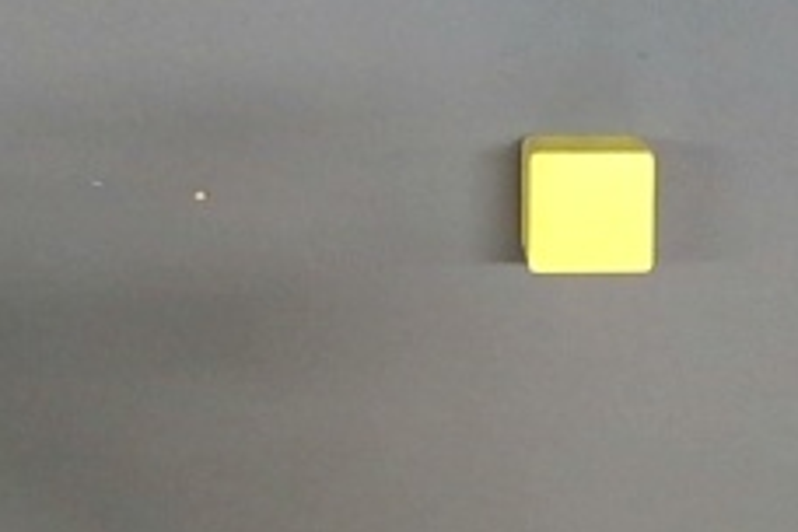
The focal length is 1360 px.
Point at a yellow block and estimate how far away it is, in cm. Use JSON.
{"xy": [589, 208], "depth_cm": 54.0}
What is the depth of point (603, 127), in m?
0.588
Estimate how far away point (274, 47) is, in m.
0.582
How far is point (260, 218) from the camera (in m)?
0.592
